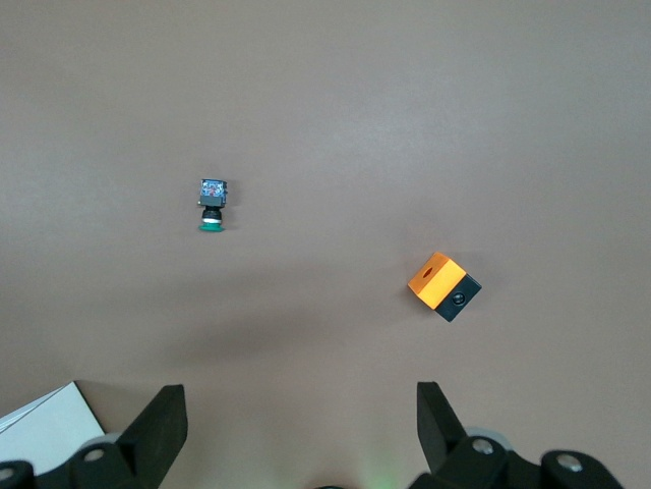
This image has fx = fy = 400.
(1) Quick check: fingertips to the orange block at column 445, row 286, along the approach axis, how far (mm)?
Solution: 400
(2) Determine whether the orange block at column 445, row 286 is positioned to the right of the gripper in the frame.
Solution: yep
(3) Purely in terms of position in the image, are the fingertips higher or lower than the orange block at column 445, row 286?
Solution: lower
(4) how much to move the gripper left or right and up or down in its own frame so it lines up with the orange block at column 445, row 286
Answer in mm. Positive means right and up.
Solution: [184, -46]
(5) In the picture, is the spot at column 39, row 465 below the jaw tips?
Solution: yep
